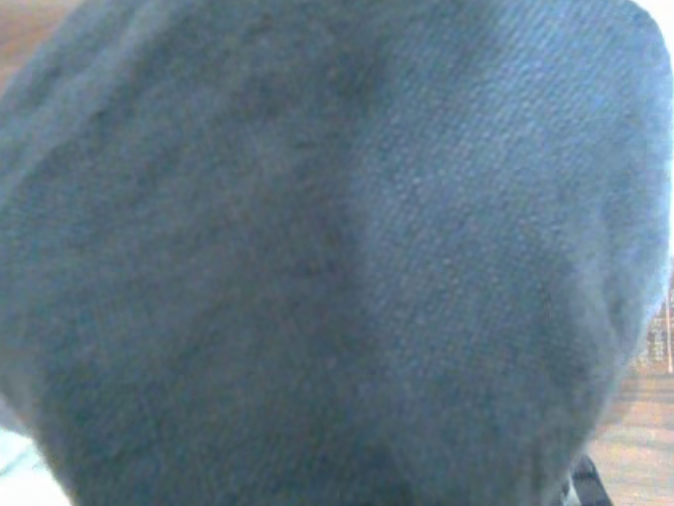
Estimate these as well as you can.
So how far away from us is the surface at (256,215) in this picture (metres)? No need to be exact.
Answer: 0.06
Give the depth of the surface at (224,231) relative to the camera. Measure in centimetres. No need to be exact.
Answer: 6
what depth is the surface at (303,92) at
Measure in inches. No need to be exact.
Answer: 3
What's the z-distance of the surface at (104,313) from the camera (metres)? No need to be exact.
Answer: 0.06
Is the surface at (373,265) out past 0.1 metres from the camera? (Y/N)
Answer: N.
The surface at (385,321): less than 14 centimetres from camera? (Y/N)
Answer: Y.
